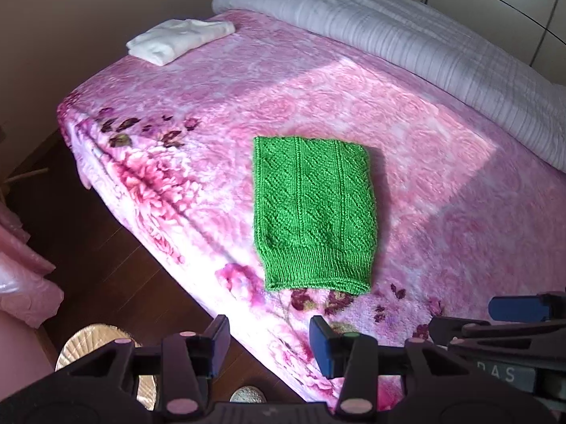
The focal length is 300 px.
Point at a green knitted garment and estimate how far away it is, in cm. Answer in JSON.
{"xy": [314, 212], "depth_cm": 44.2}
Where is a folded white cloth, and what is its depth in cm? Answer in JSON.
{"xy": [180, 39], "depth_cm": 68.2}
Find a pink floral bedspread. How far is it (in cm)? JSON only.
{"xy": [455, 218], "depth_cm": 49.2}
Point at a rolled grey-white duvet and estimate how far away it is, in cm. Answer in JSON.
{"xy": [455, 59], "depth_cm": 58.8}
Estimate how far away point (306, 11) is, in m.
0.726
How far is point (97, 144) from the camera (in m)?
0.573
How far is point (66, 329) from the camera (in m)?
0.907
